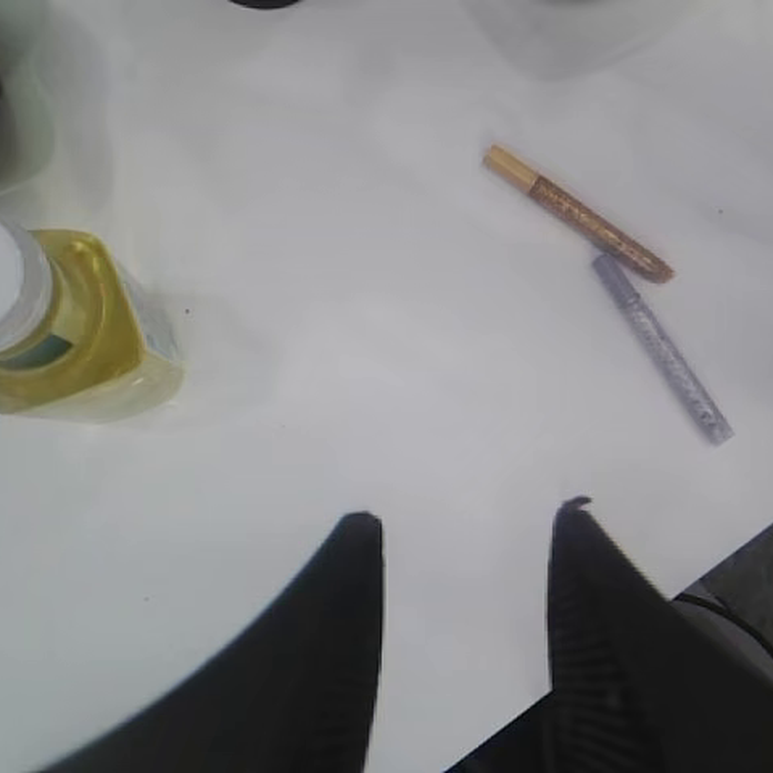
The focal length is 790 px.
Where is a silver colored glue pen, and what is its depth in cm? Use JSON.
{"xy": [611, 274], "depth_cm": 45.7}
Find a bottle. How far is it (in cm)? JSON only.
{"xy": [50, 330], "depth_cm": 23.9}
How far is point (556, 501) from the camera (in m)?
0.446
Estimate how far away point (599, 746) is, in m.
0.088
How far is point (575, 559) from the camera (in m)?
0.100
